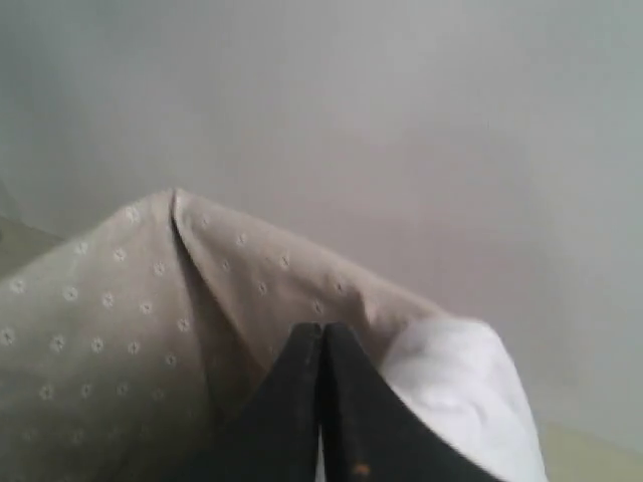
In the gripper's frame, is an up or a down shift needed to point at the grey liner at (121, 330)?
down

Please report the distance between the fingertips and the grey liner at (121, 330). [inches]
12.4 inches

